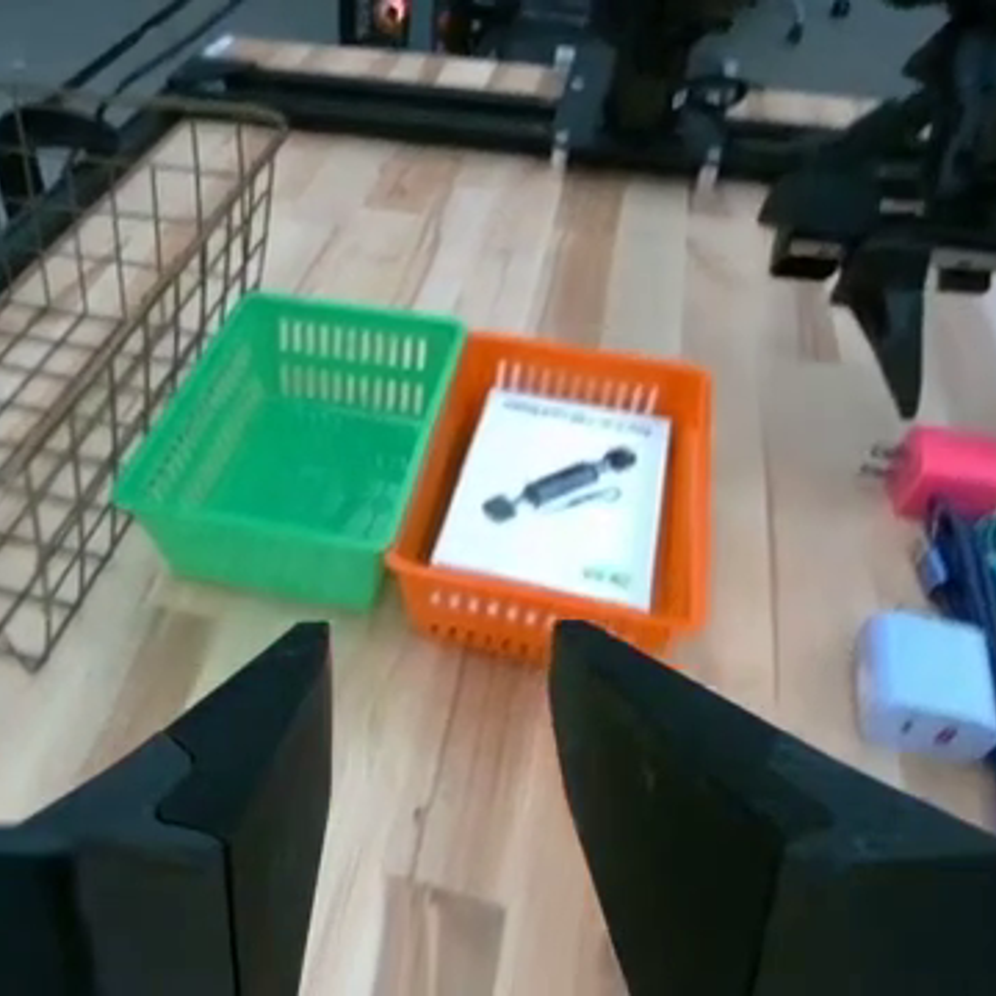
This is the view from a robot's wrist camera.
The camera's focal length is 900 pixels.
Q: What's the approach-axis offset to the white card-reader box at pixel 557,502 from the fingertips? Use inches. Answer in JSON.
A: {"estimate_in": 10}
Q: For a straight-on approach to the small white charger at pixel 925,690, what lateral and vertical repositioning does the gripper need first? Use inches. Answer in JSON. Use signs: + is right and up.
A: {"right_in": 8, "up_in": -5}
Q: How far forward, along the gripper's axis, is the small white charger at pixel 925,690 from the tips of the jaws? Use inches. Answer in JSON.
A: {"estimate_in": 7}
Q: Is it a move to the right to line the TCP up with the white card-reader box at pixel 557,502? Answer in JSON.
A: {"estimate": true}
